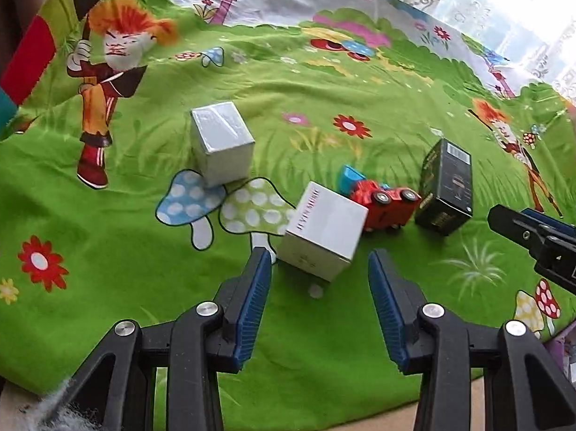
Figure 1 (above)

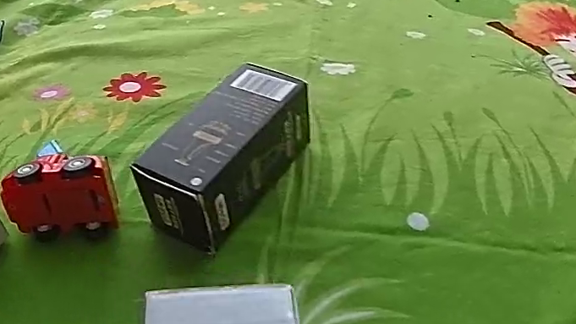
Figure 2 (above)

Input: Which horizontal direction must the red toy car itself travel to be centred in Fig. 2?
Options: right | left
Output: right
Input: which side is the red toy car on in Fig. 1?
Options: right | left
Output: right
